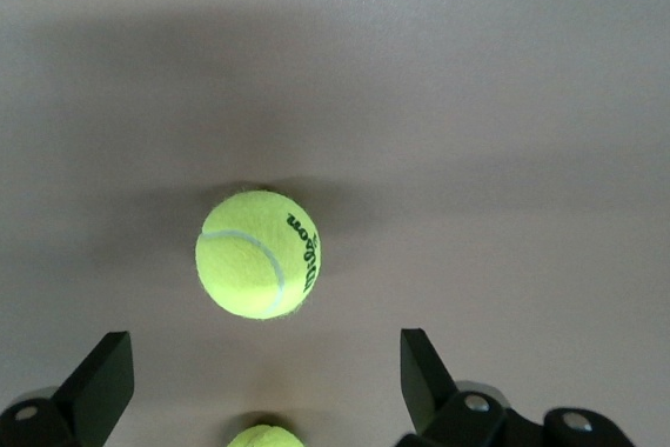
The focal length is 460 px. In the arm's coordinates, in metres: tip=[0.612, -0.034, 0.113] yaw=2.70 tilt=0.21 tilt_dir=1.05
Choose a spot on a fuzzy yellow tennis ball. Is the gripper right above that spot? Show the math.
Fuzzy yellow tennis ball: pixel (259, 241)
Spot straight below the gripper: (274, 253)
Offset right in the image ≈ -0.008 m
Offset up in the image ≈ 0.005 m
Image right, in the arm's axes = (cos(yaw), sin(yaw)) = (cos(2.70), sin(2.70)) = (-0.904, 0.427)
Image up, in the arm's axes = (-sin(yaw), cos(yaw)) = (-0.427, -0.904)
Move = offset right · image right + offset up · image up = -0.008 · (-0.904, 0.427) + 0.005 · (-0.427, -0.904) = (0.005, -0.008) m
New position = tip + move = (0.612, -0.034) + (0.005, -0.008) = (0.617, -0.042) m
Length of the move = √(0.005² + (-0.008)²) = 0.009 m
Lined up (within 0.02 m)? 0.009 < 0.02, so yes
